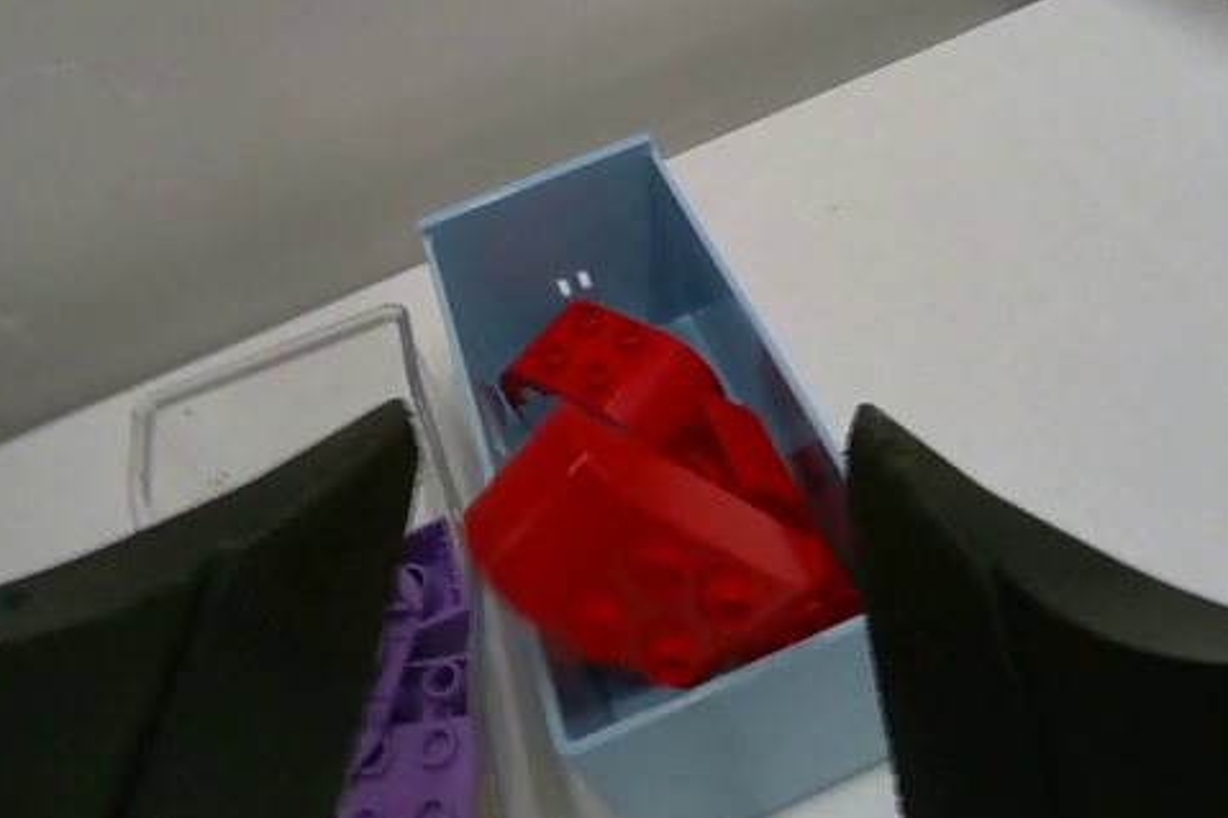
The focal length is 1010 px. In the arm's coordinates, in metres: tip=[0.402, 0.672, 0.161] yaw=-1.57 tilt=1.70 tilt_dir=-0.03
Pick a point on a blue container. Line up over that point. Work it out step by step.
Blue container: at (701, 762)
Going straight down, the gripper lands at: (714, 669)
Offset right in the image ≈ -0.005 m
Offset up in the image ≈ -0.012 m
Image right, in the arm's axes = (cos(yaw), sin(yaw)) = (cos(-1.57), sin(-1.57)) = (0.001, -1.000)
Image up, in the arm's axes = (-sin(yaw), cos(yaw)) = (1.000, 0.001)
Move = offset right × image right + offset up × image up = -0.005 × (0.001, -1.000) + (-0.012) × (1.000, 0.001) = (-0.012, 0.005) m
New position = tip + move = (0.402, 0.672) + (-0.012, 0.005) = (0.390, 0.677) m
Length of the move = √((-0.012)² + 0.005²) = 0.013 m
Already lined up (within 0.02 m)? 0.013 < 0.02, so yes
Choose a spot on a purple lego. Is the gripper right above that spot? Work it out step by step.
Purple lego: at (408, 796)
Going straight down, the gripper lands at: (714, 669)
Offset right in the image ≈ -0.078 m
Offset up in the image ≈ -0.005 m
Image right, in the arm's axes = (cos(yaw), sin(yaw)) = (cos(-1.57), sin(-1.57)) = (0.001, -1.000)
Image up, in the arm's axes = (-sin(yaw), cos(yaw)) = (1.000, 0.001)
Move = offset right × image right + offset up × image up = -0.078 × (0.001, -1.000) + (-0.005) × (1.000, 0.001) = (-0.005, 0.078) m
New position = tip + move = (0.402, 0.672) + (-0.005, 0.078) = (0.397, 0.750) m
Length of the move = √((-0.005)² + 0.078²) = 0.078 m
Lined up (within 0.02 m)? 0.078 ≥ 0.02, so no
